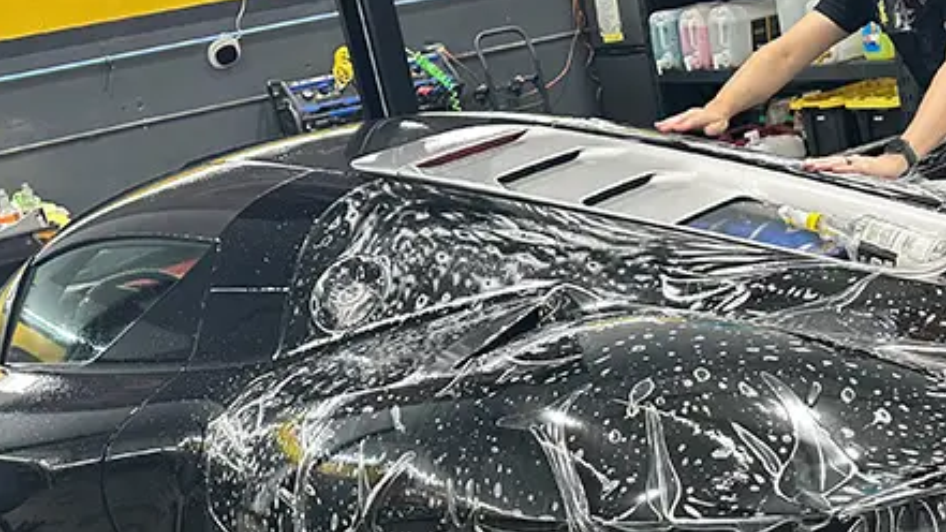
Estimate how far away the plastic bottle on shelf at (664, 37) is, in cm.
684.0
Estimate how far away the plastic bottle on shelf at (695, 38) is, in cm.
660.5
